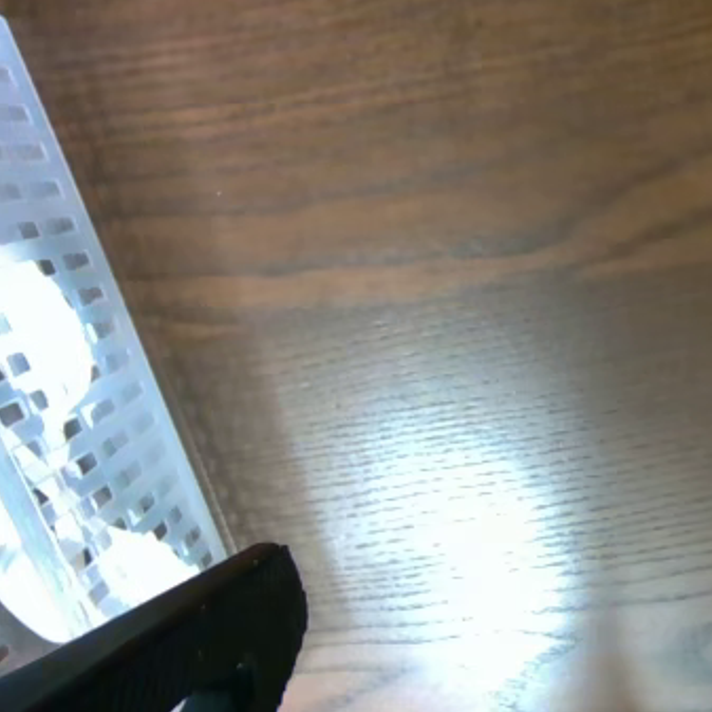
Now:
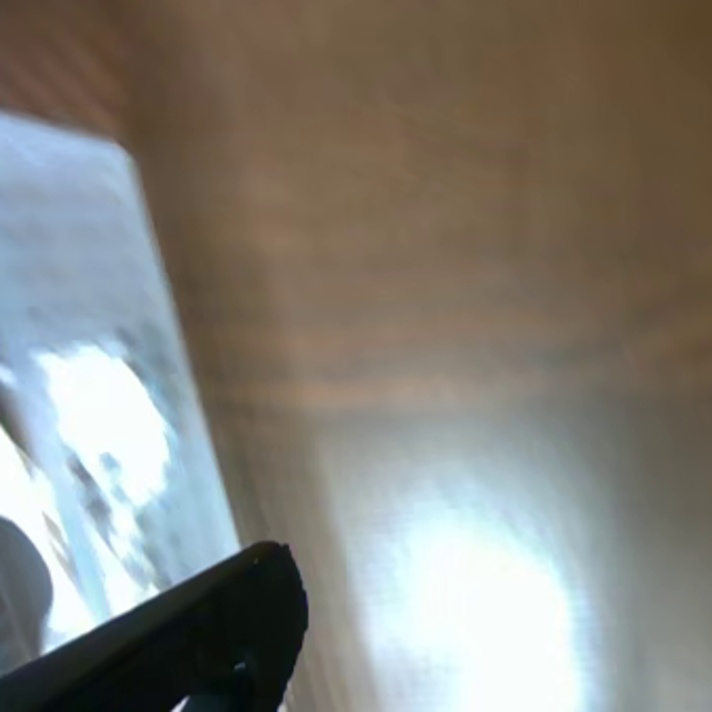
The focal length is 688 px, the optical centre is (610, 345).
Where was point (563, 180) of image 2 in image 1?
[508, 45]
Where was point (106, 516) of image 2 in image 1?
[28, 424]
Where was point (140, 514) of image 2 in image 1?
[68, 423]
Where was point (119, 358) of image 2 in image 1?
[25, 256]
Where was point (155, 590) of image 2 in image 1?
[97, 504]
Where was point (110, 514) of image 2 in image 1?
[36, 424]
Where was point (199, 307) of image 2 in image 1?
[113, 198]
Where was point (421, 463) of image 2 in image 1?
[371, 362]
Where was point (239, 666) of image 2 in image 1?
on the gripper
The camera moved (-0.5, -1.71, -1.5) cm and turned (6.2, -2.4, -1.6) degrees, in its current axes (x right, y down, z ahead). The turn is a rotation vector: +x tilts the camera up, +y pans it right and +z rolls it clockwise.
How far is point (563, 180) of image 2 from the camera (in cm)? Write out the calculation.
Match in image 1: (508, 45)
Lens distortion: small
With the camera's turn undone = (508, 45) rotated by (-6.2, 2.4, 1.6) degrees = (548, 129)
Parallax in y = 129 - 180 = -51 px
Pixels from centre = 129 - 345 = -216 px
Depth = (focal length * move down - pixels from centre * move ahead) / parallax = (688 * (-1.71) - (-216) * (-1.5)) / (-51) = (-1176.48 - 324) / (-51) = -1500.48 / (-51) = 29.4 cm
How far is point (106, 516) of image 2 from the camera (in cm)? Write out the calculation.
Match in image 1: (28, 424)
Lens distortion: too large to triangulate
Depth by eye ≈ 30.7 cm
